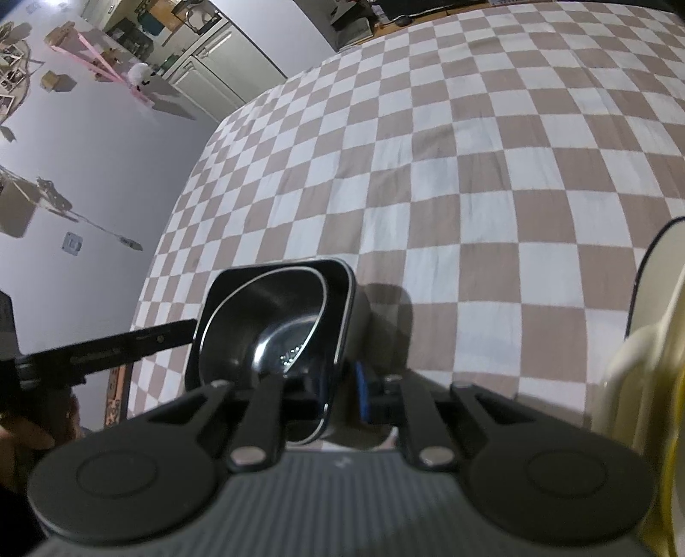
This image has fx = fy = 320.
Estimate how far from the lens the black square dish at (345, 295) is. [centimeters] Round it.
16

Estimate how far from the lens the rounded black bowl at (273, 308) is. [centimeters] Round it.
20

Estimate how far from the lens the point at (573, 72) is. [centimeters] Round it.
18

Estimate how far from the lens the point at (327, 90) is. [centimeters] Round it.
37

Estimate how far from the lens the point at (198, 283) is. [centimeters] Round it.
35

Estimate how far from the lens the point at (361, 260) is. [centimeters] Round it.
23

